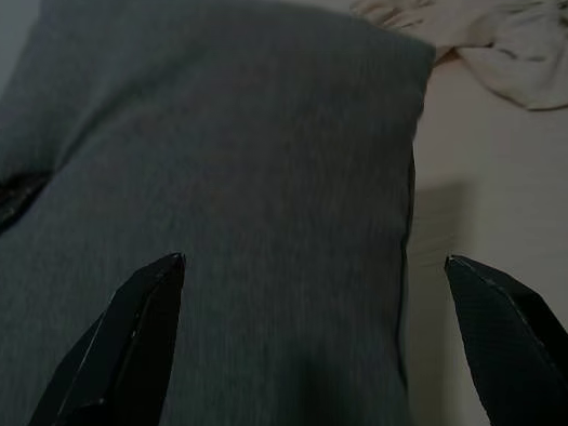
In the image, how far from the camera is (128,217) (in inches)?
7.47

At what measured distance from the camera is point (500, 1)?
2.309 ft

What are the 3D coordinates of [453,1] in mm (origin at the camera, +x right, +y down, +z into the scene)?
(299, -374, 778)

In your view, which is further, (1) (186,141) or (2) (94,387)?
(1) (186,141)

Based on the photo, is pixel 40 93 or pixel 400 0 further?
pixel 400 0

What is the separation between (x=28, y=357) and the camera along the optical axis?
0.528 feet

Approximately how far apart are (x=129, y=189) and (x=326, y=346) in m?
0.109

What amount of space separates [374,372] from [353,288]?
34mm

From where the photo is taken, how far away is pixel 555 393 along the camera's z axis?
71mm

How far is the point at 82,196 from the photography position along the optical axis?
0.651ft

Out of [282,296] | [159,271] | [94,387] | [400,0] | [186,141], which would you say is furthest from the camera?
[400,0]

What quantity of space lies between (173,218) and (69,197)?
53 mm

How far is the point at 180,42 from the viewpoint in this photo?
236 mm

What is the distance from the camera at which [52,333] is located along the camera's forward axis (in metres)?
0.165

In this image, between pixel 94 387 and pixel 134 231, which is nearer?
pixel 94 387

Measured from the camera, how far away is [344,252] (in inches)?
7.48

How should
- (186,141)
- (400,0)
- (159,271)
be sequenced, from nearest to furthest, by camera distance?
(159,271) → (186,141) → (400,0)

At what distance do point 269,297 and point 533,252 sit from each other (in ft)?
1.140

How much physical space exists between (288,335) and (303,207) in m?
0.056

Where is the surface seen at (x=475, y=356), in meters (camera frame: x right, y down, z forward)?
(0.043, 0.032, 0.099)

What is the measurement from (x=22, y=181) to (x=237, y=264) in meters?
0.121

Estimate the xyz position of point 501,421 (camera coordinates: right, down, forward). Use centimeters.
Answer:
(4.3, 4.1, 8.7)

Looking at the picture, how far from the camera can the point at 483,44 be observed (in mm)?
682
